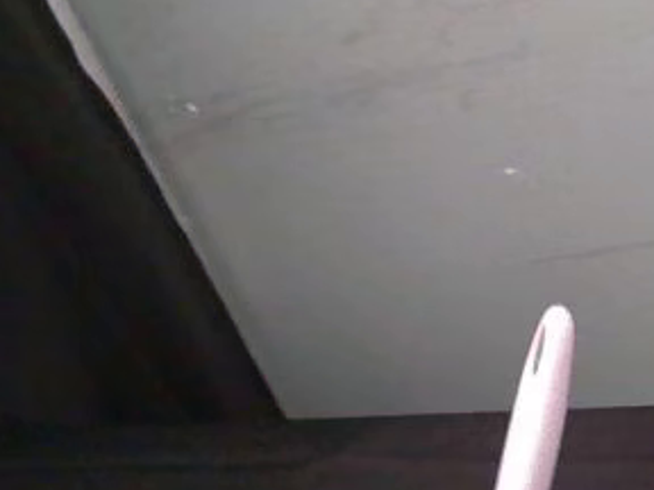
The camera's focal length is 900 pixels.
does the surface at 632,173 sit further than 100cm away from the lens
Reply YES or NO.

NO

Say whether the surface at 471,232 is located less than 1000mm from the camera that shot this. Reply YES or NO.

YES

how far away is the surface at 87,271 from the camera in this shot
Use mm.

985

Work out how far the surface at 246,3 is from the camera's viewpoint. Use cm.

82.8

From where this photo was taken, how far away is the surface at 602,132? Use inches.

27.6

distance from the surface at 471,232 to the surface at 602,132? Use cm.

16.7

